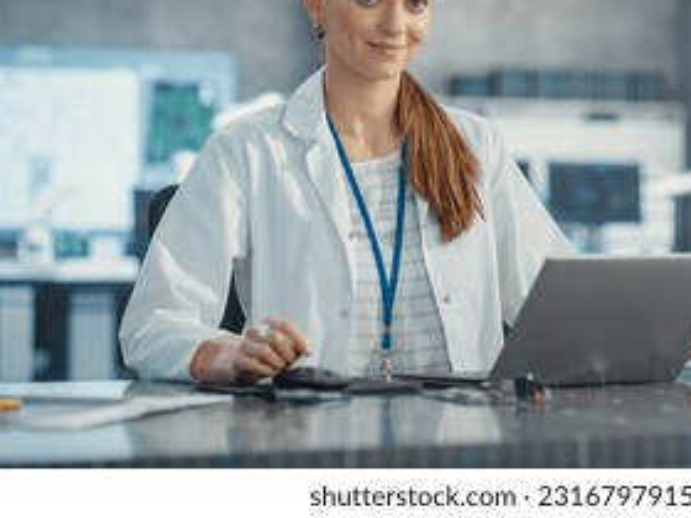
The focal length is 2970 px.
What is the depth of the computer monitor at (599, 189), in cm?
1260.0
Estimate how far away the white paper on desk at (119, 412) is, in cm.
400.8
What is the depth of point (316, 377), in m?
4.71
